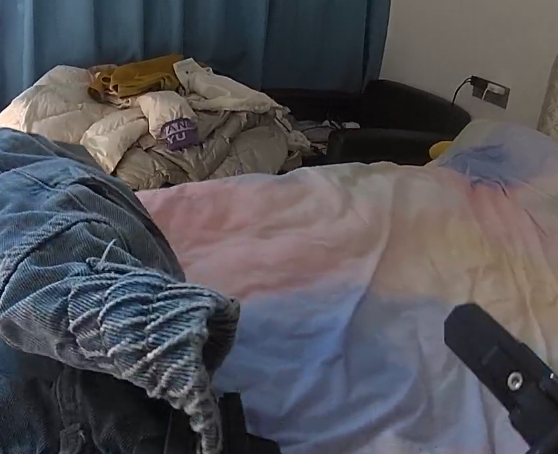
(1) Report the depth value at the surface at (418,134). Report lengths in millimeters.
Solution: The depth is 1316 mm.
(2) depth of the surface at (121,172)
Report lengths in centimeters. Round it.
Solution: Somewhere near 102 cm.
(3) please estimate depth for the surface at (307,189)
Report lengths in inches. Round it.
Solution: 28 in, roughly.
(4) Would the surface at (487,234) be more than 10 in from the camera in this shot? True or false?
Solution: true
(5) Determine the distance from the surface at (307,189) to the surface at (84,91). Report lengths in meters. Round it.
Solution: I get 0.86 m.
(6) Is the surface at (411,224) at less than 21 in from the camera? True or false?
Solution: false
